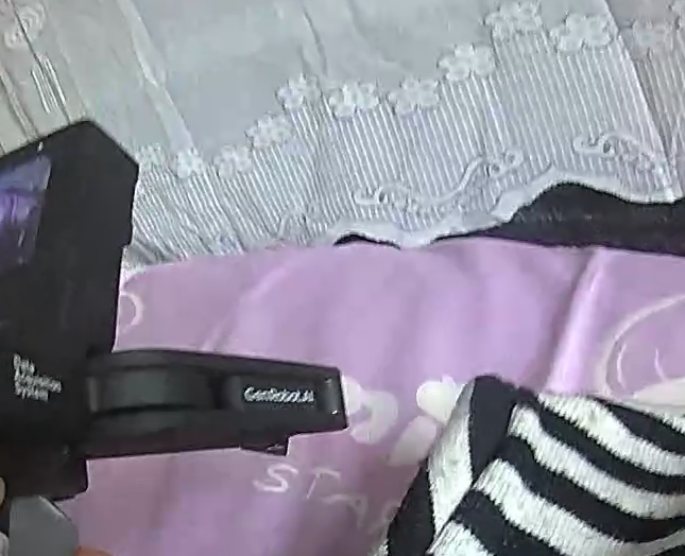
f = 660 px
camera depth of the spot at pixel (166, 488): 30.8 centimeters
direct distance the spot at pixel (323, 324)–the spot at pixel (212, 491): 17.9 centimeters
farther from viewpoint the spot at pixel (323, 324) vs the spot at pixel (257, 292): The spot at pixel (257, 292)
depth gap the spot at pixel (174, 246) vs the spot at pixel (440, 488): 61.4 centimeters
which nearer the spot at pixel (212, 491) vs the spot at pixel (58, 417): The spot at pixel (58, 417)
